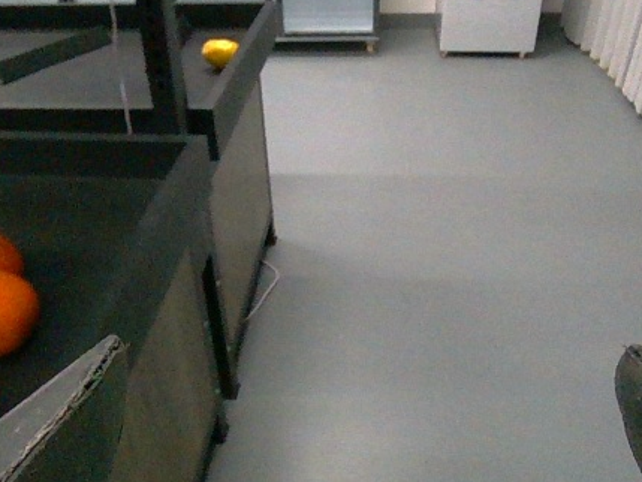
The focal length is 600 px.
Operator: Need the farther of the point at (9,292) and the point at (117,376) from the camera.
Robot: point at (9,292)
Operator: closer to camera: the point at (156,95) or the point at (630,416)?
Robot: point at (630,416)
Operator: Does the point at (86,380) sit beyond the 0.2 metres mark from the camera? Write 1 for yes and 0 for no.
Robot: 0
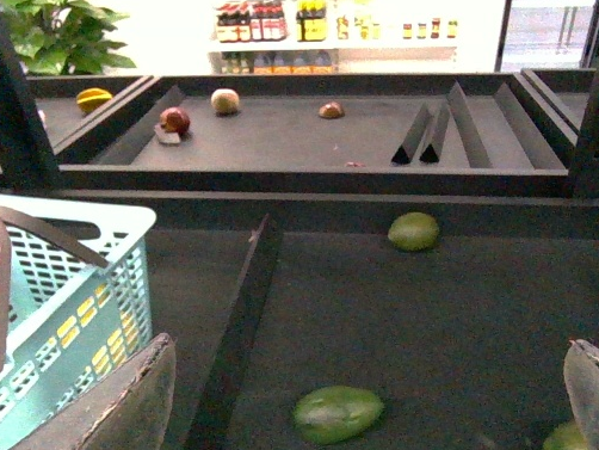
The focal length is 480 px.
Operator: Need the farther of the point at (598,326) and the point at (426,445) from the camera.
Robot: point at (598,326)
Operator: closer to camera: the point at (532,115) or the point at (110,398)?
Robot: point at (110,398)
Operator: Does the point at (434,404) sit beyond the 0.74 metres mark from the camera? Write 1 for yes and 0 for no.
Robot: 0
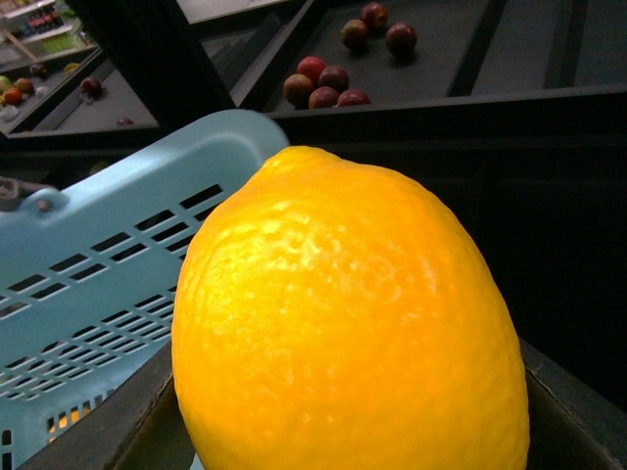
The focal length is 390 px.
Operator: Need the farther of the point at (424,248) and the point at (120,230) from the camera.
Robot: point at (120,230)
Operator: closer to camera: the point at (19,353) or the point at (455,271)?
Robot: point at (455,271)
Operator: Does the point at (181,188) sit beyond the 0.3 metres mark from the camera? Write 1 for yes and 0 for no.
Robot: 0
